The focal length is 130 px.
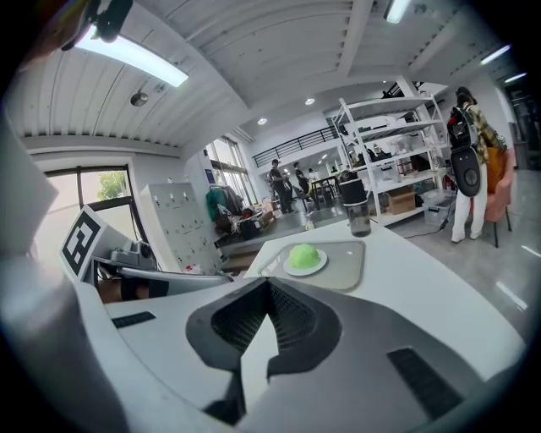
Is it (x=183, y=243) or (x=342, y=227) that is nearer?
(x=342, y=227)

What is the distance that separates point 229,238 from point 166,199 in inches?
70.80

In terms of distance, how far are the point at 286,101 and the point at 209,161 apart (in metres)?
2.797

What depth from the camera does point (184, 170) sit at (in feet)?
8.606

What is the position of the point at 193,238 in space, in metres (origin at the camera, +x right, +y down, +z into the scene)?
(-1.272, 0.421, 1.976)

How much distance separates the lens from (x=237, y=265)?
2.123 m

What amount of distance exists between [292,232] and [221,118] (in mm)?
2634

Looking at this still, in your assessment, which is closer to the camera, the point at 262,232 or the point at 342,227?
the point at 342,227

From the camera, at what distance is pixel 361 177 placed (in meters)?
1.742

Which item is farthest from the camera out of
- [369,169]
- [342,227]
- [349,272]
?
[369,169]

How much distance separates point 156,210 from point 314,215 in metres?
2.928

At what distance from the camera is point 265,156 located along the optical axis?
17.001ft

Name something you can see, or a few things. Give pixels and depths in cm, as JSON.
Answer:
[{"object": "green vegetable", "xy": [303, 254], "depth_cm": 38.7}]

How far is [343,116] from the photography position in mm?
1470

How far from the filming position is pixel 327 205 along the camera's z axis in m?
3.228

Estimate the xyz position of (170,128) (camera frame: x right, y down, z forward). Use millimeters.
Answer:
(-1806, -1551, 1739)

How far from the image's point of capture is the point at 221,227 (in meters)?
2.937

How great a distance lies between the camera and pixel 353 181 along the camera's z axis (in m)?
0.401
